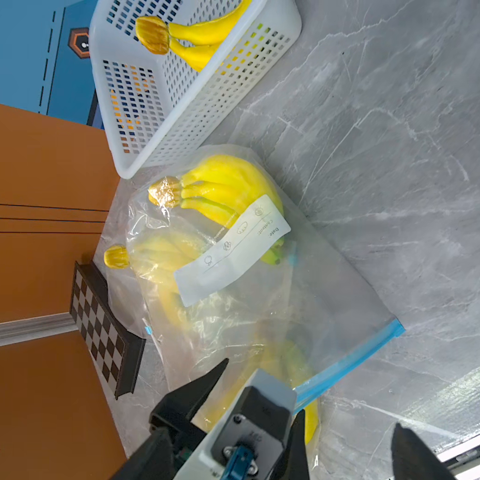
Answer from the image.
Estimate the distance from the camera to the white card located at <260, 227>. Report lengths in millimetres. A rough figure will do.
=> 333 millimetres
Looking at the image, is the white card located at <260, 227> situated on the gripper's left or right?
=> left
